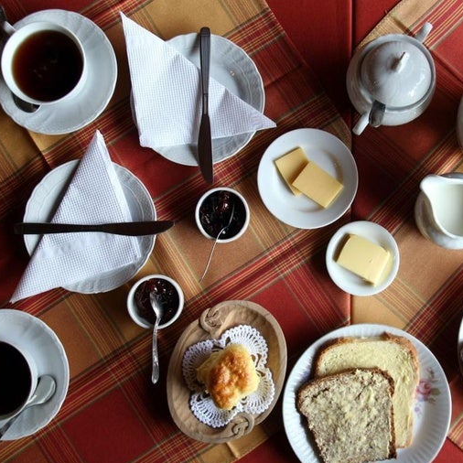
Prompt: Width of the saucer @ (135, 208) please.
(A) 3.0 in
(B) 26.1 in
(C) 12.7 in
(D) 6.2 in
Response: (D) 6.2 in

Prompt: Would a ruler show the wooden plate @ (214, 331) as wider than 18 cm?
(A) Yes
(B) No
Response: (B) No

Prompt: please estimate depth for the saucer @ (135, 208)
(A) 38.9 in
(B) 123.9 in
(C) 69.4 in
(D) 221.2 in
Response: (A) 38.9 in

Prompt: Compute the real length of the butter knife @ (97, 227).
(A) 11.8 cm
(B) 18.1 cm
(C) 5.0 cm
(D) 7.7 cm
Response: (B) 18.1 cm

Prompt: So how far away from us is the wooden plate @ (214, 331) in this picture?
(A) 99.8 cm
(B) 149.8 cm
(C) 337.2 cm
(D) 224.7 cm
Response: (A) 99.8 cm

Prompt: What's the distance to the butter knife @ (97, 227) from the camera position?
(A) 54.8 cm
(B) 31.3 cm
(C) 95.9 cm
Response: (C) 95.9 cm

